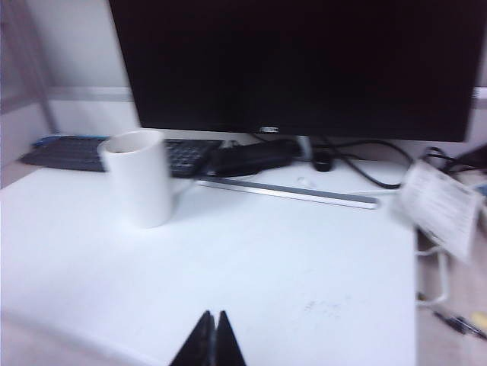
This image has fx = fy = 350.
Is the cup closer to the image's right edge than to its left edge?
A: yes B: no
B: no
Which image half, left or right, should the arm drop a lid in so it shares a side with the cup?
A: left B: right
A: left
